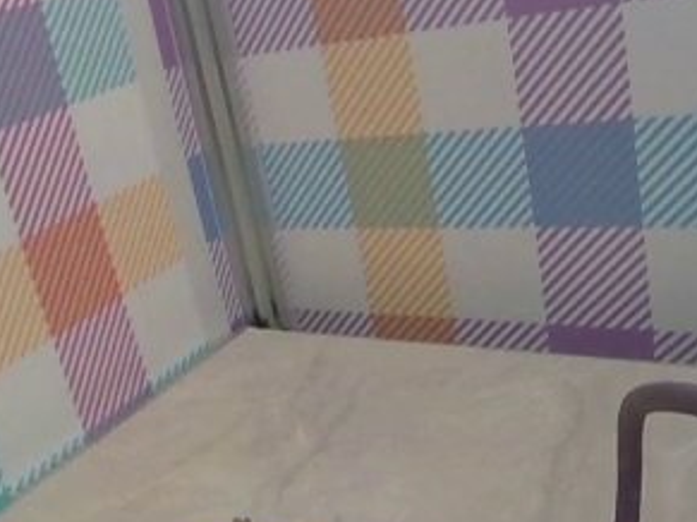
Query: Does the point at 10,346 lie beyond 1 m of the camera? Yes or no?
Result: No.
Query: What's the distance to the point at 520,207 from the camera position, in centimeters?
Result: Roughly 81.8 cm.
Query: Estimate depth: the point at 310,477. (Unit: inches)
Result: Roughly 25.4 in.
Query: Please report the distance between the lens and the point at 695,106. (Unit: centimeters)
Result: Roughly 71.9 cm.
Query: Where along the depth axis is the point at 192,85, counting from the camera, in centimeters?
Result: Roughly 90.0 cm.
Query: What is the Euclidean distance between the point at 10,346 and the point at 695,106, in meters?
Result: Roughly 0.552 m.
